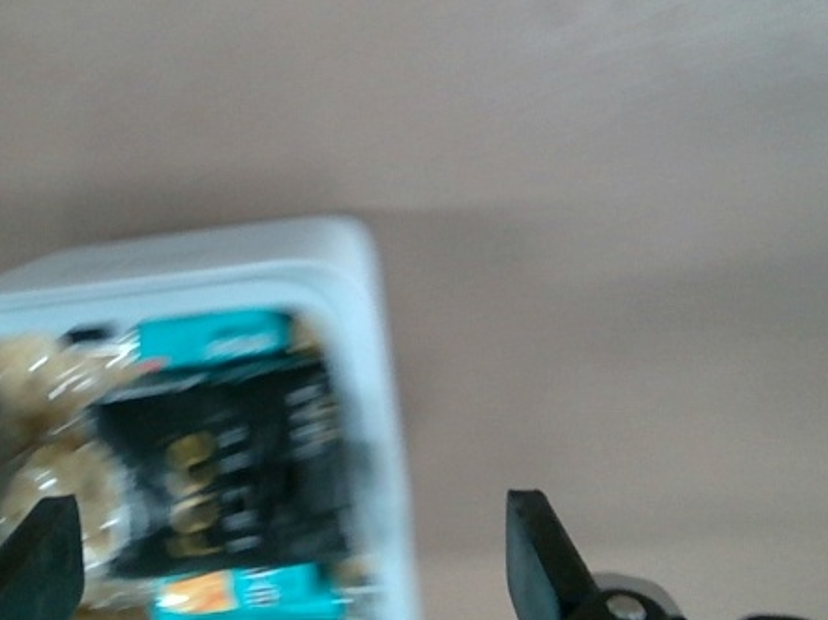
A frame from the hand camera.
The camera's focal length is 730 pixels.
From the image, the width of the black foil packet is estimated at 6.4 centimetres.
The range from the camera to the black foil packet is 20.3 centimetres.
